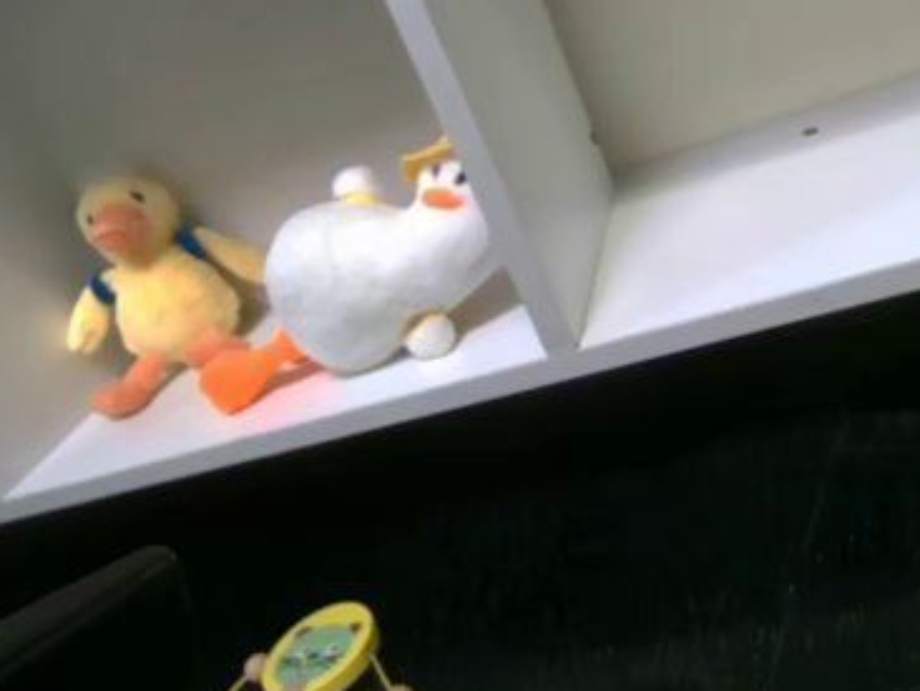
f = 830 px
The approach depth from the fingertips to the yellow plush duck located at [177, 302] is about 13 inches.
Getting the fingertips onto the rattle requires moving 4 inches to the left, 8 inches down and 6 inches forward.
Measured against the claw, the yellow plush duck located at [177, 302] lies left.
In the gripper's forward direction, the gap from the tips to the white plush duck located at [373, 265] measures 9 inches.
Centering the tool tip on the white plush duck located at [373, 265] calls for a sideways translation of 4 inches to the left.
